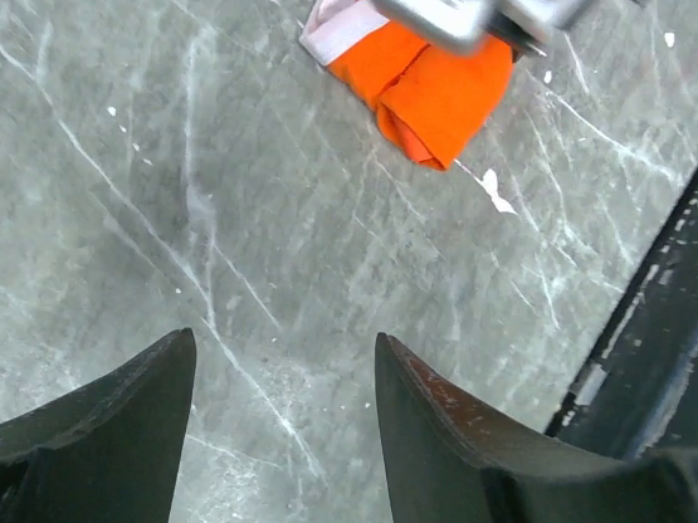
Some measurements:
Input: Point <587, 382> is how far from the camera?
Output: 37.2 centimetres.
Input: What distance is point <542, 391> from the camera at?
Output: 36.0 centimetres.
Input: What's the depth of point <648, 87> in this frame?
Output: 38.8 centimetres.
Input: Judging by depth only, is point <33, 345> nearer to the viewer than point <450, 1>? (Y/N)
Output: N.
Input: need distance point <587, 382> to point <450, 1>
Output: 29.4 centimetres.
